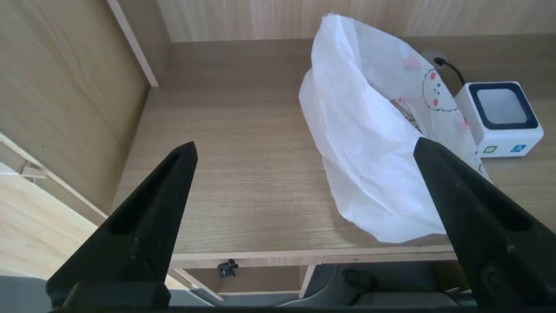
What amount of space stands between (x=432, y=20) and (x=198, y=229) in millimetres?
635

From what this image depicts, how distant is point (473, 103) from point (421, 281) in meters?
0.814

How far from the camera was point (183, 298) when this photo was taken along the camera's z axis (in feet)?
3.240

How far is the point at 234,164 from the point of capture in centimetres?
45.7

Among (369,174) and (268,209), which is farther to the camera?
(268,209)

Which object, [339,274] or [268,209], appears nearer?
[268,209]

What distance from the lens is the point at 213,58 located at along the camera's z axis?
0.603m

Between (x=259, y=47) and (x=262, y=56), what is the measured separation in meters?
0.030

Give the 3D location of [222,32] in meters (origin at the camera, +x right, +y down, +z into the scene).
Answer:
(-0.122, -0.285, 0.617)

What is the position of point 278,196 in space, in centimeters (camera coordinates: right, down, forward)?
(-0.1, 4.8, 42.8)

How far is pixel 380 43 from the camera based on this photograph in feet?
1.545

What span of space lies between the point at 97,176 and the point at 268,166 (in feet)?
0.869

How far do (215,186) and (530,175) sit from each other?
49.9 centimetres

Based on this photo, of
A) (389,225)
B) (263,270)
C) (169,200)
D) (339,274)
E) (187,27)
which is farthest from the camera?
(339,274)

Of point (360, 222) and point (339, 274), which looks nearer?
point (360, 222)

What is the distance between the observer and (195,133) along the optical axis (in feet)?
1.613

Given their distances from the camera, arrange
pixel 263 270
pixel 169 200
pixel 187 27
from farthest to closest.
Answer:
pixel 263 270, pixel 187 27, pixel 169 200

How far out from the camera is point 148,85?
1.831 feet

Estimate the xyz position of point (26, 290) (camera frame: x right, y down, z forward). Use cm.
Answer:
(-93.5, 46.6, 105.6)

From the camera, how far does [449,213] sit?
0.101 meters

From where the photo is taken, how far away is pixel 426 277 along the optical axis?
1045 millimetres

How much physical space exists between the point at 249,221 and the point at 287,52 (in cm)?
38.9

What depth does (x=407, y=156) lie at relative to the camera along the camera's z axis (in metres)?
0.348
